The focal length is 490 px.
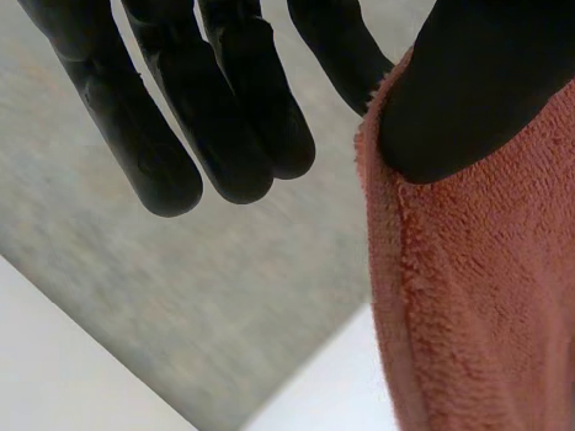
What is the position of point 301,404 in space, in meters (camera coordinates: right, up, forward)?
(0.019, -0.263, 0.674)

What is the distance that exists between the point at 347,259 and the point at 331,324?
0.351ft

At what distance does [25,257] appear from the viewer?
2.302 ft

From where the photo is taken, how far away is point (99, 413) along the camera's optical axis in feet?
1.966

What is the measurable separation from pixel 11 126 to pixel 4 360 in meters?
0.325

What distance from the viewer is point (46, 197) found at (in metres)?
0.698

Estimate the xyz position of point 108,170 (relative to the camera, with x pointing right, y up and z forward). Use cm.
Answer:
(-25.8, 6.5, 70.3)

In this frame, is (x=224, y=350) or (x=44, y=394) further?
(x=224, y=350)

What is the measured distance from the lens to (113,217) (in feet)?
2.332

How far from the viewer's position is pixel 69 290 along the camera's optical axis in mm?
713

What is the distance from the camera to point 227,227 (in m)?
0.731

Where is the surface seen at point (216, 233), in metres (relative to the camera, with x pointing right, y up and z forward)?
(-0.107, -0.027, 0.730)

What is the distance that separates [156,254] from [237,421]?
0.294 metres

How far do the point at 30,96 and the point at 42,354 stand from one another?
35.3 centimetres

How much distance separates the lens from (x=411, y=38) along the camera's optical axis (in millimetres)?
735

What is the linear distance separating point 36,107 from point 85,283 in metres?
0.262

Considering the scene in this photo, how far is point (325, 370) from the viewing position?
2.297ft

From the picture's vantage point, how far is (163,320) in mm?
735

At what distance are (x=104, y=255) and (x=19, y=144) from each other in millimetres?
196

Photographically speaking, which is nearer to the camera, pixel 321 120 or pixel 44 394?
pixel 44 394
